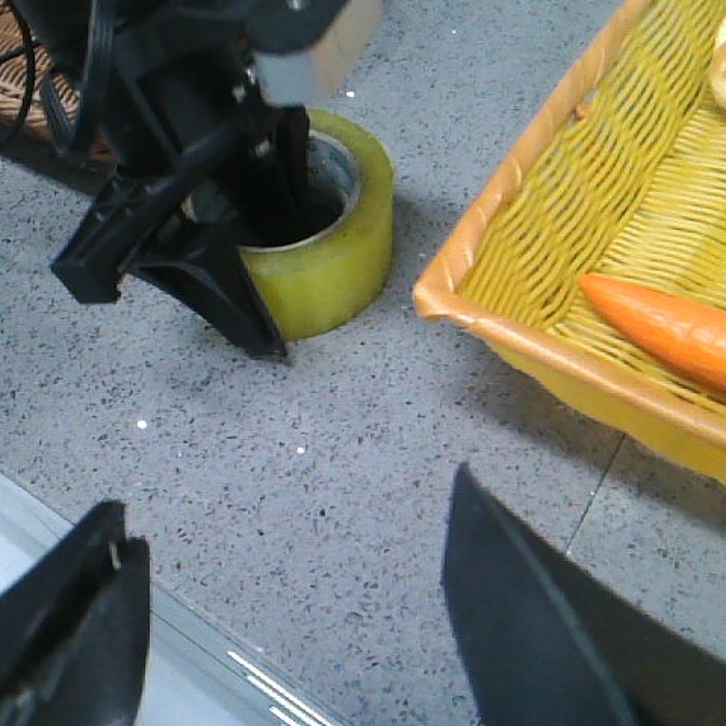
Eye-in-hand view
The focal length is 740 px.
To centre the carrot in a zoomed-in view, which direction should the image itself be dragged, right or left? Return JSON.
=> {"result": "left"}
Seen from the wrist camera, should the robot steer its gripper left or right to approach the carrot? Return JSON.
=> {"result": "right"}
